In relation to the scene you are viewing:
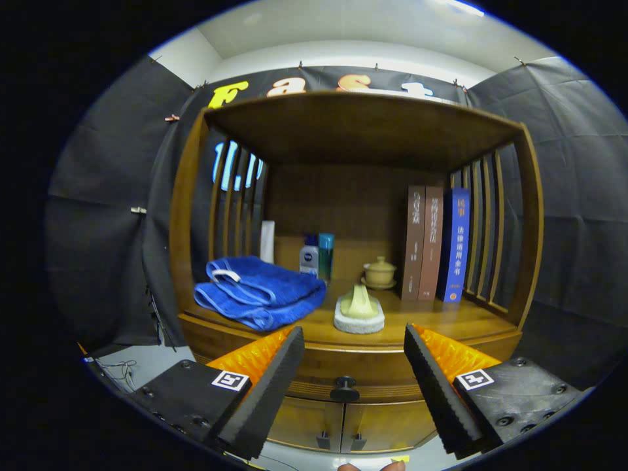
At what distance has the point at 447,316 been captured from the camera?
0.926ft

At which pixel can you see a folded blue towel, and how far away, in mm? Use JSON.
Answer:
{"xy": [260, 291], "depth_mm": 301}

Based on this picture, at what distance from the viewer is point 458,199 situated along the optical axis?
34.8 centimetres

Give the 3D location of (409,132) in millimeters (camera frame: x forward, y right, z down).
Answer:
(321, 162, -221)

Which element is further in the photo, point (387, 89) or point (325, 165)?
point (387, 89)

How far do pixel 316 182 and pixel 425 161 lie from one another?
11.88 inches

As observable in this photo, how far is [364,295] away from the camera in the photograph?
11.33 inches

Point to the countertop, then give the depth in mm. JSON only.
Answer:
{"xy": [429, 321], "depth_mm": 275}

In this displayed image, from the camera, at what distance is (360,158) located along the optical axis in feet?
1.68

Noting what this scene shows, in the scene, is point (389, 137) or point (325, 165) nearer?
point (389, 137)

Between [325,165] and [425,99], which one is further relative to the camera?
[325,165]

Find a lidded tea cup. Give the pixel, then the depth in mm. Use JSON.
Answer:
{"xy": [381, 273], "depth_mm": 456}

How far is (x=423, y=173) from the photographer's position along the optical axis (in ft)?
1.74

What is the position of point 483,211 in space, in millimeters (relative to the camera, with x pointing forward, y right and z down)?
(332, 336, -61)

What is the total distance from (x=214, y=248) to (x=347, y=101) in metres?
0.36

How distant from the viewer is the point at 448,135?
0.965 feet

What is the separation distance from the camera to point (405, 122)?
0.29 meters

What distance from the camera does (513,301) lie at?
0.672ft

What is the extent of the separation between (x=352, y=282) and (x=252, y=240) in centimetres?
28.3

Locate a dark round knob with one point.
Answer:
(345,390)

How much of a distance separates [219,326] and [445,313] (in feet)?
1.21
